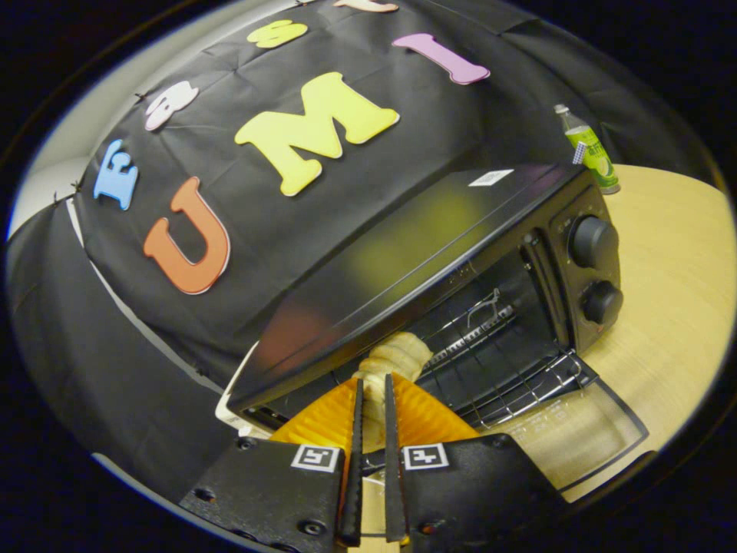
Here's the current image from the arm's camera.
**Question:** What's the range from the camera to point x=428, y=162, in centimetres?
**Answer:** 49.4 cm

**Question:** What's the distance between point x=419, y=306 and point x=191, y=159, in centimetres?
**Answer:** 80.2 cm

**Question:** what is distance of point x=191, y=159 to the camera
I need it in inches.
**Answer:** 20.6 in

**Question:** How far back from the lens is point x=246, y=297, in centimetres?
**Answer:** 61.5 cm

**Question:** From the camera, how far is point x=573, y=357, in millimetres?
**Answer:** 167 mm

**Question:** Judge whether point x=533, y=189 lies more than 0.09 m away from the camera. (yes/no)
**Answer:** Yes

